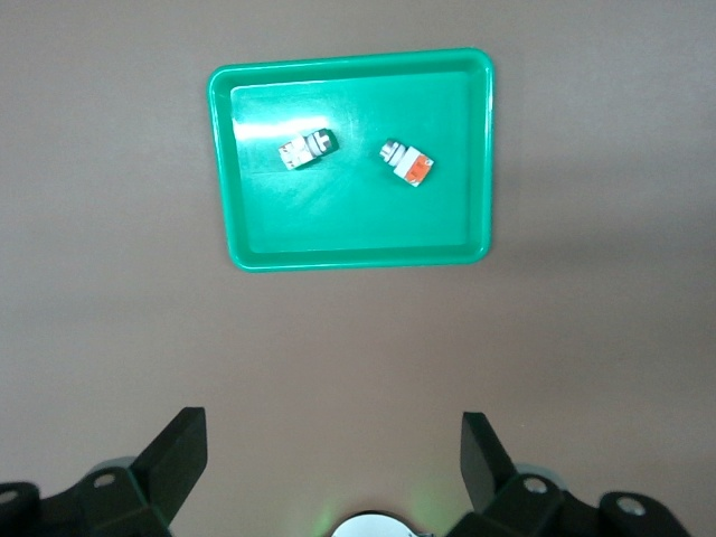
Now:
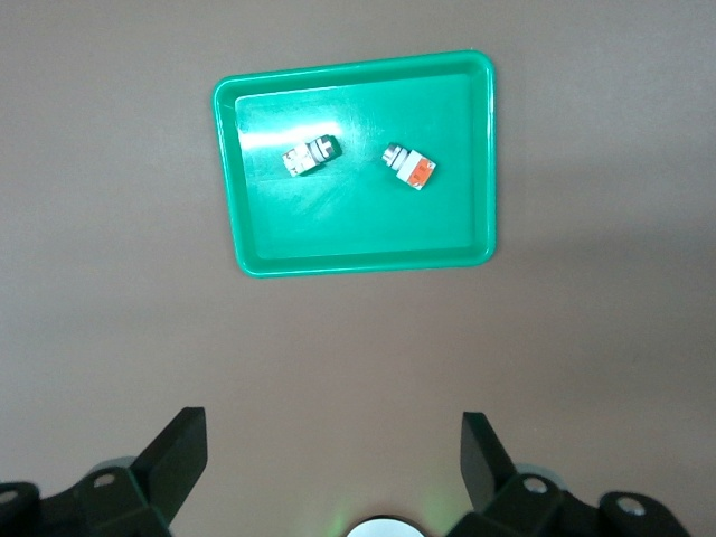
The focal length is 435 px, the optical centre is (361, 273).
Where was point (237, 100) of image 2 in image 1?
[233, 90]
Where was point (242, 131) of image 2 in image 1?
[237, 122]
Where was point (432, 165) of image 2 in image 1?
[429, 161]
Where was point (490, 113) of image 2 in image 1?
[488, 112]
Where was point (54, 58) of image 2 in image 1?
[40, 39]
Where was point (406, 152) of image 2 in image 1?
[404, 148]
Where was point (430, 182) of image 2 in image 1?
[427, 179]
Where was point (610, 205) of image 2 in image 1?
[602, 206]
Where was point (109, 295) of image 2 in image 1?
[94, 288]
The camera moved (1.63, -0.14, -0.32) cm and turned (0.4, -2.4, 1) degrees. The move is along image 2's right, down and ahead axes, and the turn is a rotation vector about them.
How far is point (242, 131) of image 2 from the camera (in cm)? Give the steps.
Same point in image 1: (237, 122)
Lens distortion: small
Corrected for the turn = (237, 122) rotated by (-0.4, 2.4, -1) degrees = (254, 129)
Parallax in x = 254 - 242 = 12 px
Pixels from centre = 254 - 361 = -107 px
Depth = (focal length * move right - pixels from centre * move ahead) / parallax = (435 * 1.63 - (-107) * (-0.32)) / 12 = (709.05 - 34.24) / 12 = 674.81 / 12 = 56.2 cm
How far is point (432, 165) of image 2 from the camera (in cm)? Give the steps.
Same point in image 1: (429, 161)
Lens distortion: small
Corrected for the turn = (429, 161) rotated by (-0.4, 2.4, -1) degrees = (446, 162)
Parallax in x = 446 - 432 = 14 px
Pixels from centre = 446 - 361 = 85 px
Depth = (focal length * move right - pixels from centre * move ahead) / parallax = (435 * 1.63 - 85 * (-0.32)) / 14 = (709.05 - (-27.2)) / 14 = 736.25 / 14 = 52.6 cm
